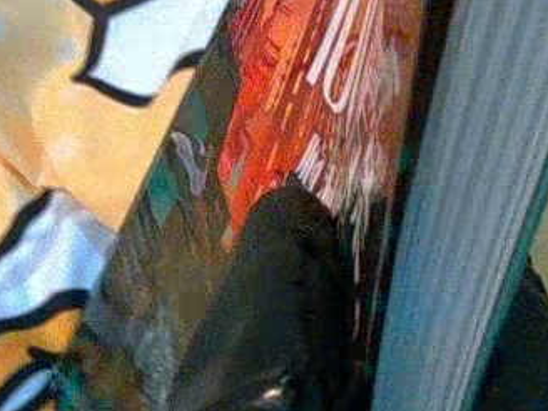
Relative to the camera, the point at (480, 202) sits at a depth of 57 mm.
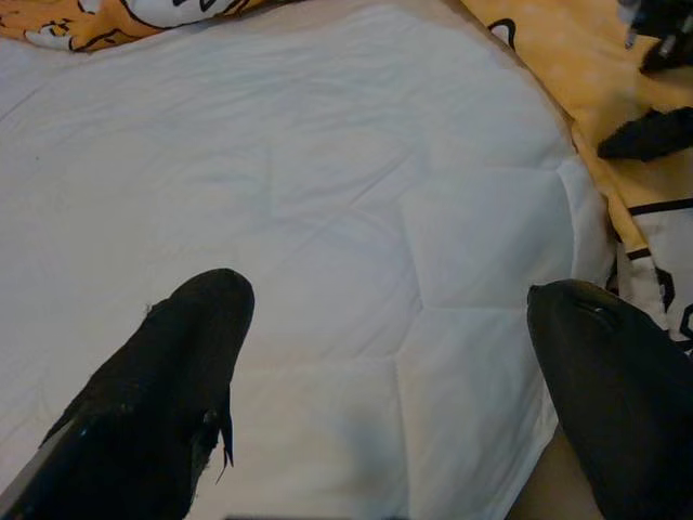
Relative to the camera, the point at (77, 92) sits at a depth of 535 mm.
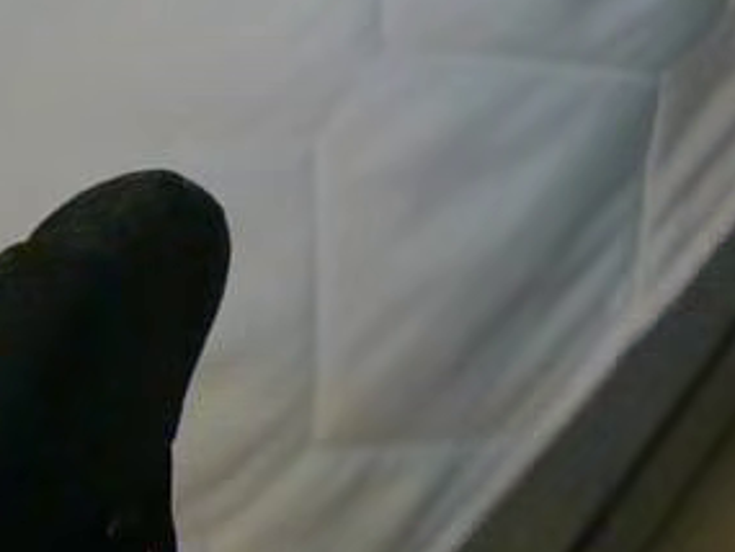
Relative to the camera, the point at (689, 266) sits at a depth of 347 mm.
